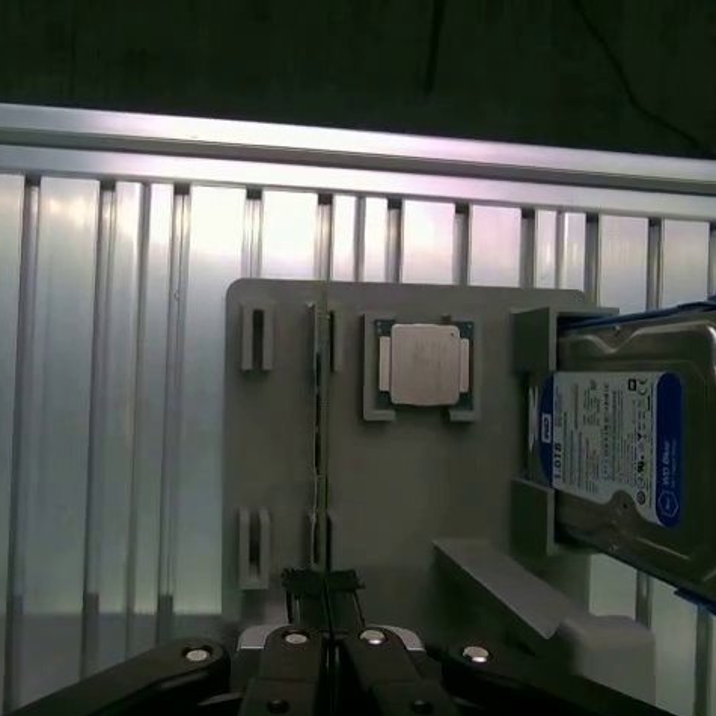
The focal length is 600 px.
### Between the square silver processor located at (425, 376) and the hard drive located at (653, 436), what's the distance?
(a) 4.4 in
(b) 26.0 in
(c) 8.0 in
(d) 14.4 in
(a) 4.4 in

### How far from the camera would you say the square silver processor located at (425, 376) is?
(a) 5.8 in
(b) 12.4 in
(b) 12.4 in

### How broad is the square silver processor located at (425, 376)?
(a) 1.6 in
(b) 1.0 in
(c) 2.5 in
(a) 1.6 in

